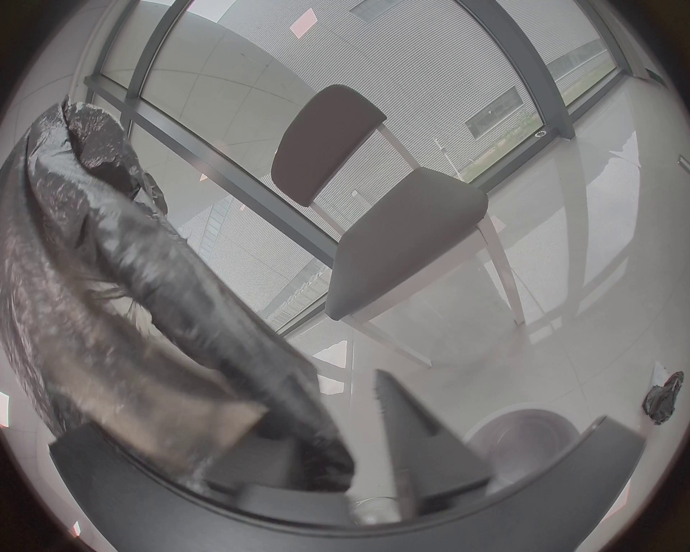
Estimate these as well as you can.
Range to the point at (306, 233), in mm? 974 millimetres
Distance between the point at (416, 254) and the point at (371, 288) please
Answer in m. 0.097 metres
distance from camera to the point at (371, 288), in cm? 32.6 centimetres
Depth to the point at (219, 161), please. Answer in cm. 75.7 centimetres
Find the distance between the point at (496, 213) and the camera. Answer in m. 0.660 metres
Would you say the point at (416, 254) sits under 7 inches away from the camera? no
